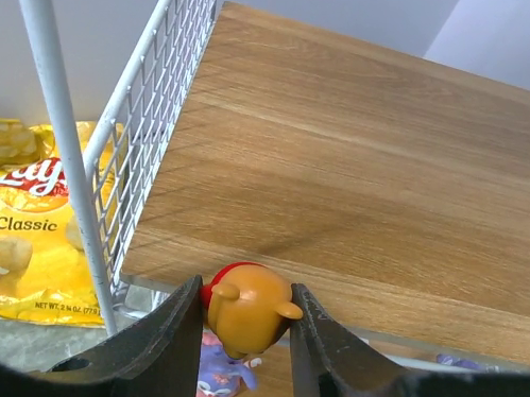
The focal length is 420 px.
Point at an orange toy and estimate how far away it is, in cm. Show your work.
Location: (248, 303)
Endpoints: (211, 331), (286, 281)
Size in the image = √((286 − 211)² + (331 − 281)²) = 90 px
Actual size ≈ 2.7 cm
Distance from the camera = focal length × actual size ÷ size in the image = 420 × 2.7 ÷ 90 = 12.6 cm
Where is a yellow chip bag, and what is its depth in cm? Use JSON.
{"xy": [6, 257], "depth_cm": 36.7}
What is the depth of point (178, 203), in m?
0.17
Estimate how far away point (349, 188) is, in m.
0.20
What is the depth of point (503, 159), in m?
0.23
